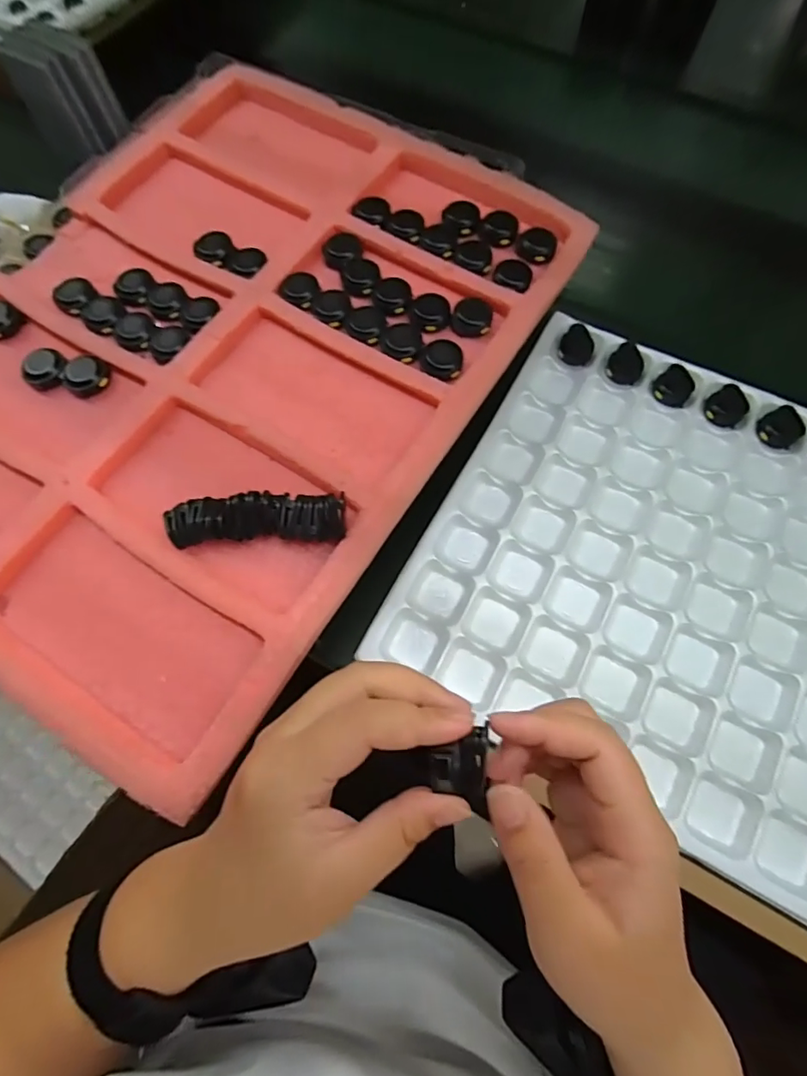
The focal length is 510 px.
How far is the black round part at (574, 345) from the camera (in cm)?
44.8
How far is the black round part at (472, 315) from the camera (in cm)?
37.8
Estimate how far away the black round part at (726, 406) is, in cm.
42.1
